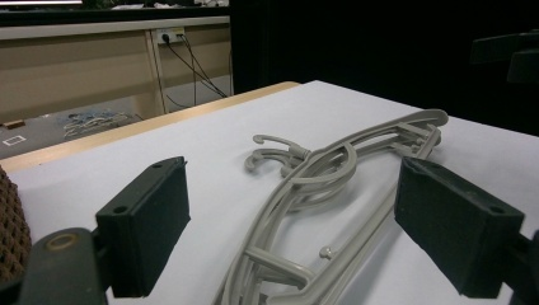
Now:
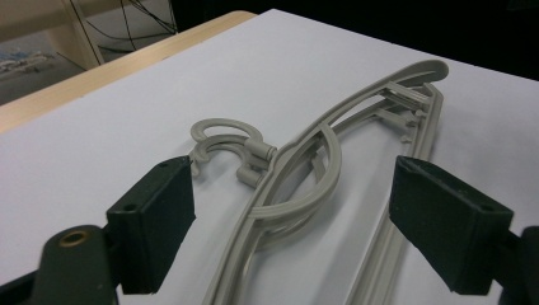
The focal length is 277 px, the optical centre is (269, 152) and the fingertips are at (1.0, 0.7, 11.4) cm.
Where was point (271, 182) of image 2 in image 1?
[305, 167]
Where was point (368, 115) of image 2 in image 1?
[383, 145]
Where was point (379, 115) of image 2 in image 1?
[392, 146]
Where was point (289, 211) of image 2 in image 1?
[315, 181]
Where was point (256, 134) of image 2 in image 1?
[296, 145]
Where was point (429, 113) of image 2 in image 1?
[427, 140]
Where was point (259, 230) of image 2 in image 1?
[294, 195]
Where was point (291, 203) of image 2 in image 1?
[318, 178]
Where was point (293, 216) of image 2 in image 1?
[318, 188]
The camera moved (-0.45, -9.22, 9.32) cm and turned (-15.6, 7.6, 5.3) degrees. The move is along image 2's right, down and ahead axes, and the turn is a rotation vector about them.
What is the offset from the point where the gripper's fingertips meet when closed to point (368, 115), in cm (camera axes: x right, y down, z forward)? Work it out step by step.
Match in image 1: (383, 145)
Lens distortion: small
With the camera's turn undone = (383, 145) rotated by (15.6, -7.6, -5.3) degrees = (342, 60)
Disparity in y = 60 - 115 = -55 px
Pixels from centre = 60 - 152 = -92 px
Depth = (focal length · move down - pixels from centre · move ahead) / disparity = (277 · (-9.22) - (-92) · 9.32) / (-55) = (-2553.94 - (-857.44)) / (-55) = -1696.5 / (-55) = 30.8 cm
Right of the camera = (x - centre x) · depth / focal length = (368 - 269) · 30.8 / 277 = 11.0 cm
Down from the camera = (y - centre y) · depth / focal length = (115 - 152) · 30.8 / 277 = -4.1 cm
From the fingertips = (right, down, depth) - fingertips = (11.0, -4.1, 30.8) - (1.0, 0.7, 11.4) = (10.0, -4.8, 19.4) cm
Between the fingers? no
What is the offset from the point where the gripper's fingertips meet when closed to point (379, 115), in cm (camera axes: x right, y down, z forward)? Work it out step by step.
Match in image 1: (392, 146)
Lens distortion: small
With the camera's turn undone = (392, 146) rotated by (15.6, -7.6, -5.3) degrees = (350, 60)
Disparity in y = 60 - 115 = -55 px
Pixels from centre = 60 - 152 = -92 px
Depth = (focal length · move down - pixels from centre · move ahead) / disparity = (277 · (-9.22) - (-92) · 9.32) / (-55) = (-2553.94 - (-857.44)) / (-55) = -1696.5 / (-55) = 30.8 cm
Right of the camera = (x - centre x) · depth / focal length = (379 - 269) · 30.8 / 277 = 12.2 cm
Down from the camera = (y - centre y) · depth / focal length = (115 - 152) · 30.8 / 277 = -4.1 cm
From the fingertips = (right, down, depth) - fingertips = (12.2, -4.1, 30.8) - (1.0, 0.7, 11.4) = (11.2, -4.8, 19.4) cm
Between the fingers? no
